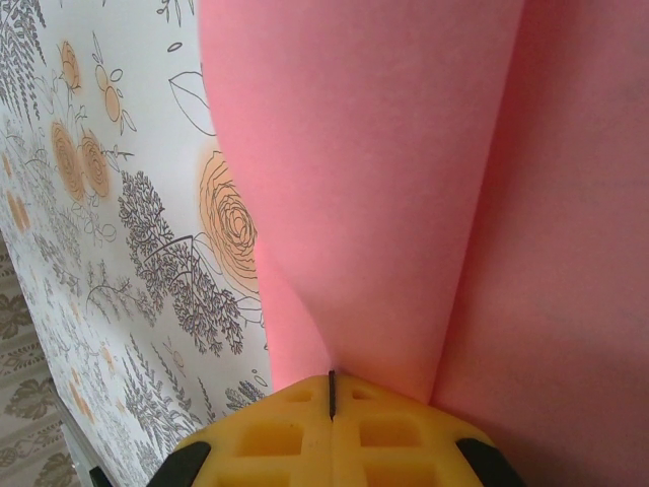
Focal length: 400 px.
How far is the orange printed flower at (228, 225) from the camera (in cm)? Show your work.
Physical size ≈ 3.7 cm
Edge pixels: (206, 164), (253, 291)
Size in the image = √((253 − 206)² + (291 − 164)²) = 135 px
Depth = focal length × physical size / size in the image = 400 × 3.7 / 135 = 11.0 cm
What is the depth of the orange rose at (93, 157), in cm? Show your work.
Physical size ≈ 2.8 cm
Edge pixels: (89, 131), (100, 195)
Size in the image = √((100 − 89)² + (195 − 131)²) = 65 px
Depth = focal length × physical size / size in the image = 400 × 2.8 / 65 = 17.2 cm
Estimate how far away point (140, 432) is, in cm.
25.6
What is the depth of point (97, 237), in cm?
19.7
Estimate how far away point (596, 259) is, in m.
0.050
